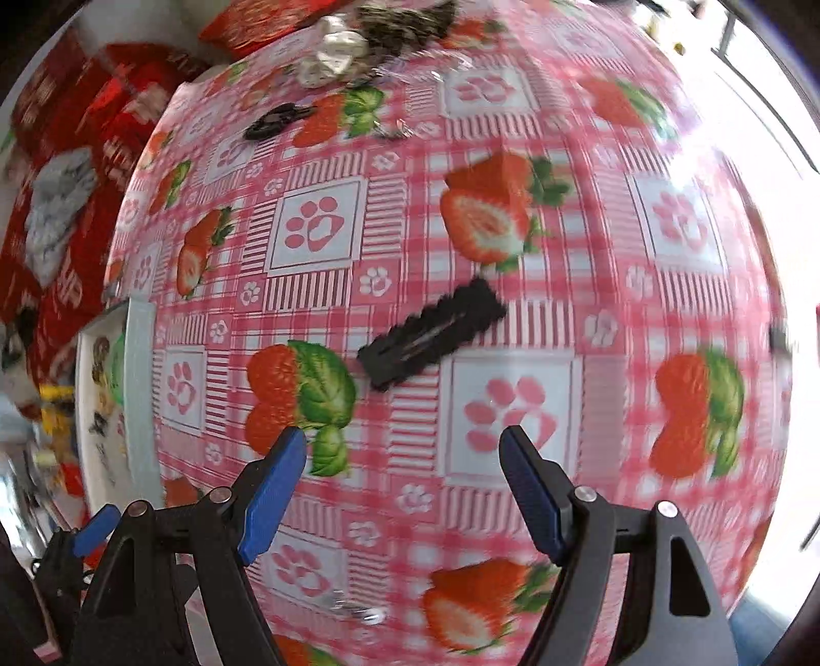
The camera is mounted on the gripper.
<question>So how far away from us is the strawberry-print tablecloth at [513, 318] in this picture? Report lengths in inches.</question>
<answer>That's 6.2 inches.</answer>
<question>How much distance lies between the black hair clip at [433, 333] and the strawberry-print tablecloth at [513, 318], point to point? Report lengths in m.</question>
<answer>Straight line: 0.043 metres.</answer>
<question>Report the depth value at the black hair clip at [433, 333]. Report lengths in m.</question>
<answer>Around 0.163 metres.</answer>
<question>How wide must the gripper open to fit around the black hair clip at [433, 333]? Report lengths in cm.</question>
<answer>2.8 centimetres wide.</answer>
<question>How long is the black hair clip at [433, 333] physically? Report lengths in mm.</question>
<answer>Somewhere around 80 millimetres.</answer>
